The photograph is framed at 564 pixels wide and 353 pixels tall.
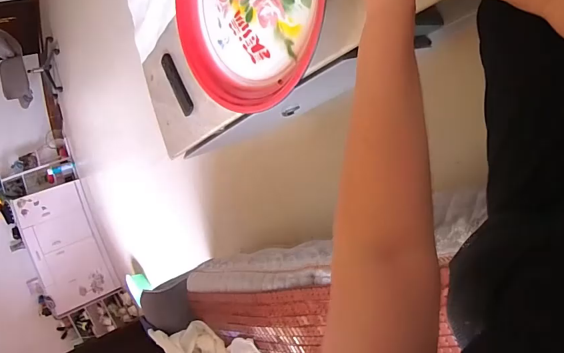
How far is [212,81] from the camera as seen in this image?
27.35 inches

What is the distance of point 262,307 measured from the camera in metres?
1.031

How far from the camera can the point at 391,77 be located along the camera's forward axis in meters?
0.312

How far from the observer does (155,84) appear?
95.3cm

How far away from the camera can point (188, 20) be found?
73.3 centimetres

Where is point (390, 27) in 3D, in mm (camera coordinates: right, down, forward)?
(85, -120, 307)

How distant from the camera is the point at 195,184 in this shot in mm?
1961

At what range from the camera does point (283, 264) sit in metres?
1.037

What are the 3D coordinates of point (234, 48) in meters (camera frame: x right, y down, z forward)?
(-0.088, -0.212, 0.682)

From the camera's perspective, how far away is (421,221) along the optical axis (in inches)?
12.43

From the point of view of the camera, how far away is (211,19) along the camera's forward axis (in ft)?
2.343

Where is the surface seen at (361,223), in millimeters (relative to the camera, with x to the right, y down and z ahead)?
(59, 36, 309)

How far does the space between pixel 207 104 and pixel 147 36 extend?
27.5 centimetres
